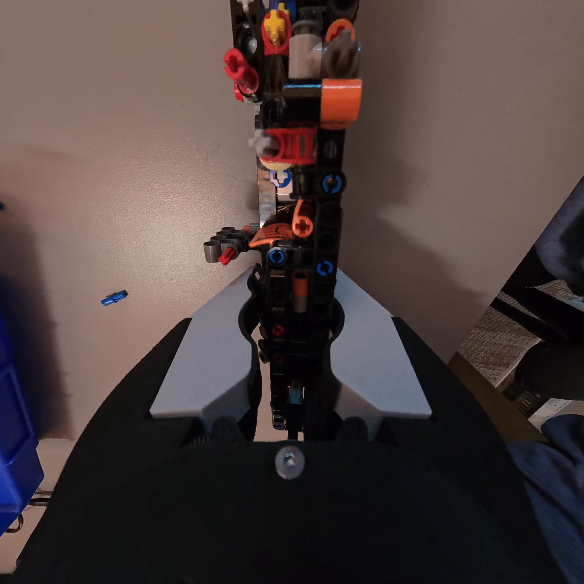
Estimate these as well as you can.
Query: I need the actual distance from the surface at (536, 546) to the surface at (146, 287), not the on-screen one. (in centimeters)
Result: 20.8 cm
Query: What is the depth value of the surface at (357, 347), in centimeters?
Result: 8.0 cm
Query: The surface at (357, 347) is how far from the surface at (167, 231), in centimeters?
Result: 14.6 cm
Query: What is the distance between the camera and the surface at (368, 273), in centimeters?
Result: 20.0 cm
